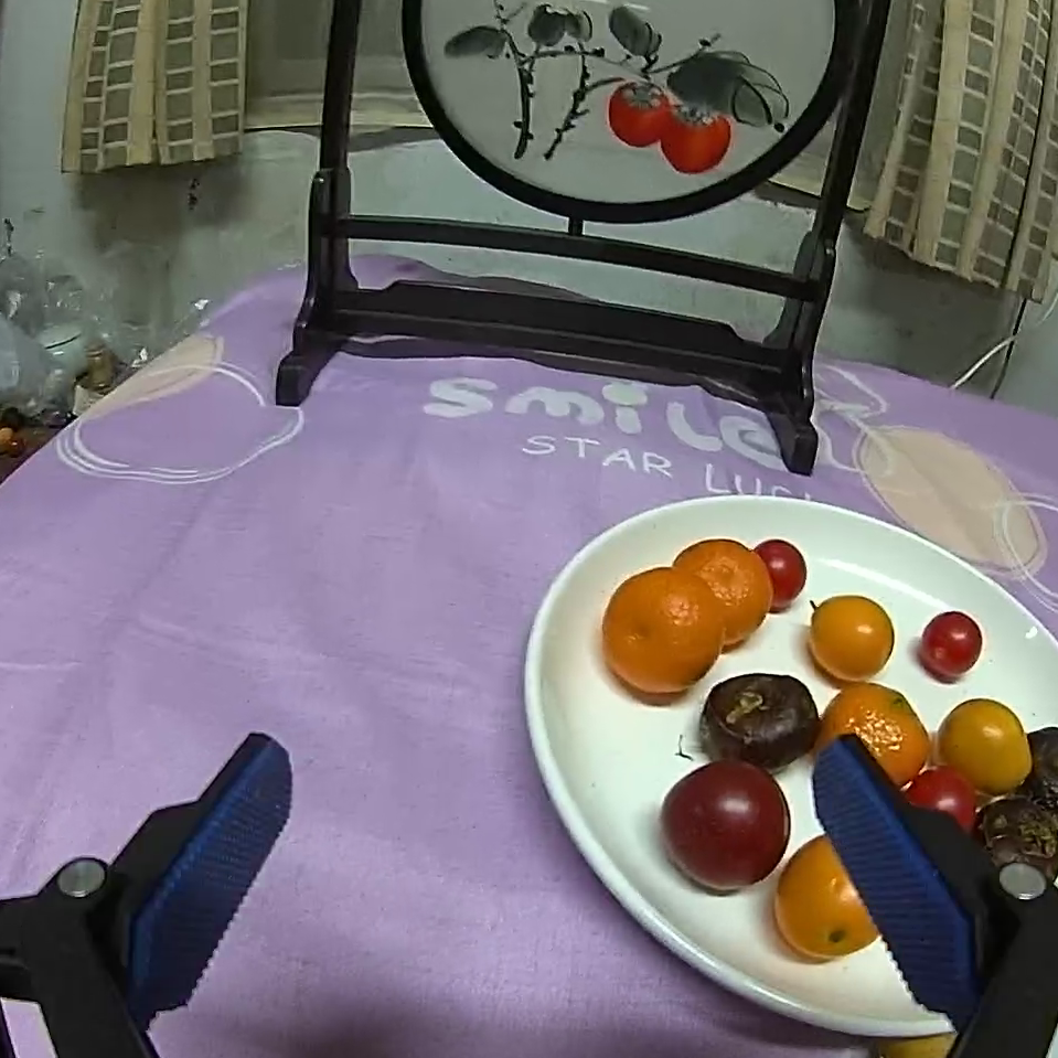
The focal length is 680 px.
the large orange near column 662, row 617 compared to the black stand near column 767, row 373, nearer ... large orange
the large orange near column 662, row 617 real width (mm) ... 44
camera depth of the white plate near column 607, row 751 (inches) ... 8.9
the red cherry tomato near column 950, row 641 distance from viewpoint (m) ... 0.262
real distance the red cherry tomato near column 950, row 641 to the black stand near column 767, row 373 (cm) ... 26.1
